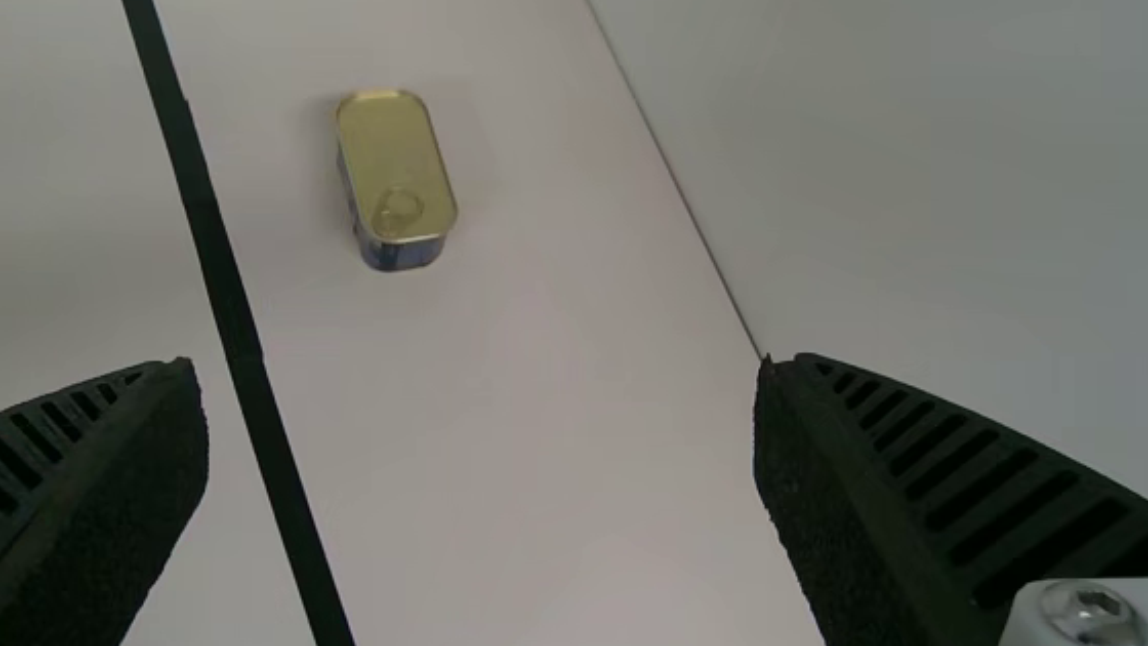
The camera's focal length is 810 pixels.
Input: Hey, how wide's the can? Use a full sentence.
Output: The can is roughly 58 millimetres across.
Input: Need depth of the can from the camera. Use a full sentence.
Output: The depth at the can is 469 millimetres.
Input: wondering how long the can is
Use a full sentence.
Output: Lengthwise, the can comes in at around 106 millimetres.
